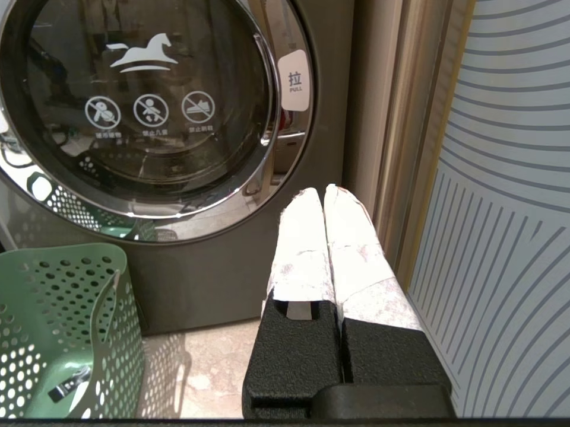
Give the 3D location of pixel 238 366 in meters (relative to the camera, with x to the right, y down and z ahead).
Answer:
(-0.103, 0.342, 0.864)

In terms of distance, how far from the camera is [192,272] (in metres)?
0.82

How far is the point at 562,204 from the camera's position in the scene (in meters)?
0.23

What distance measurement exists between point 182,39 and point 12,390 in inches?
30.03

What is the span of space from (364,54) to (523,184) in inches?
18.55

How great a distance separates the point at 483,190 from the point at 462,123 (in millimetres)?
58

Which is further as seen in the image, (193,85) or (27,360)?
(27,360)

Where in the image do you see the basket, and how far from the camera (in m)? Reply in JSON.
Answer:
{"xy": [27, 331], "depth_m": 0.802}

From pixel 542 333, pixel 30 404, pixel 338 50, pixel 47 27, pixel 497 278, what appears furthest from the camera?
pixel 30 404

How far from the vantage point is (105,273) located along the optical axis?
30.39 inches

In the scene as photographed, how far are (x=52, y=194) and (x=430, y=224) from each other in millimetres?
610

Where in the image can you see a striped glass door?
(562,208)

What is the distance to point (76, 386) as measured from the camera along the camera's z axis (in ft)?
2.71

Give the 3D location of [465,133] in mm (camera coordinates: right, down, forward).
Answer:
(148, -66, 313)

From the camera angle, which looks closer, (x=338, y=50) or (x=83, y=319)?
(x=338, y=50)

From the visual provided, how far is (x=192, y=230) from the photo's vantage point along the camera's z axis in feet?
2.44

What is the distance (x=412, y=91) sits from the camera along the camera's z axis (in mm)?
344

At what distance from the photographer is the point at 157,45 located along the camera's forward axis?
0.57 metres

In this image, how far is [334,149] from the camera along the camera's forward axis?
737 mm
